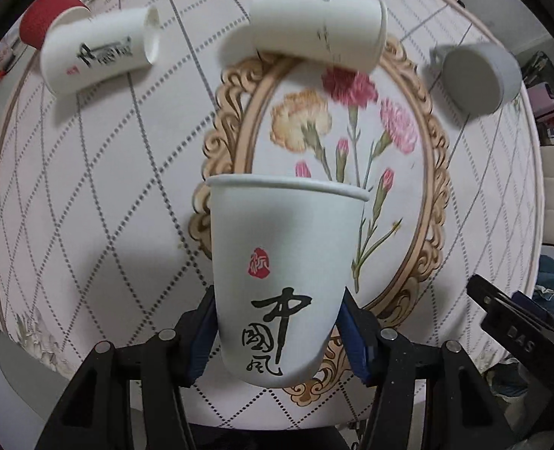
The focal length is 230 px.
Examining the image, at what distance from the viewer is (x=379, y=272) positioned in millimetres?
169

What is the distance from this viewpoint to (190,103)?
0.15 metres

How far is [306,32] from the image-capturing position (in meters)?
0.11

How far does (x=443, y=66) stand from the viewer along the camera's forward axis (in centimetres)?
15.5

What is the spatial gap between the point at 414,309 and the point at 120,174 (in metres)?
0.27

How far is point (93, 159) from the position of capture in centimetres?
13.8

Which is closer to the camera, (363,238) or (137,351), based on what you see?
(137,351)

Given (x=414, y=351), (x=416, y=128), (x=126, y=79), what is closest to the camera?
(x=414, y=351)

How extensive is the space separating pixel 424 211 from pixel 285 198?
16.1 cm

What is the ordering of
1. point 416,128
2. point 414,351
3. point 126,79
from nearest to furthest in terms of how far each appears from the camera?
1. point 414,351
2. point 126,79
3. point 416,128

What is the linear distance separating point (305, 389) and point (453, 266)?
0.18 metres

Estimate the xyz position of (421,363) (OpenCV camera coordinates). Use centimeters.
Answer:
(5.1, 4.9, 6.0)

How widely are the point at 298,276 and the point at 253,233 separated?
0.069 feet

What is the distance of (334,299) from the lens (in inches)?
3.47

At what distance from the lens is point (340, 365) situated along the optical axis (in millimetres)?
170

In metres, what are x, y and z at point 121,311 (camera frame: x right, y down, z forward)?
(-0.123, 0.068, 0.146)

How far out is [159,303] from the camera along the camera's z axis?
150 millimetres

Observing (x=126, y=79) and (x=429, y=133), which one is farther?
(x=429, y=133)

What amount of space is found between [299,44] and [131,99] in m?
0.14

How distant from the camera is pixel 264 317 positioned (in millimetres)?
81

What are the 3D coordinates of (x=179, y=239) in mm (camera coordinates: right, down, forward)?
(-67, 10, 150)

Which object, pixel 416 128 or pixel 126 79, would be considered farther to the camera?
pixel 416 128

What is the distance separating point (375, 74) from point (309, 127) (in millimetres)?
90
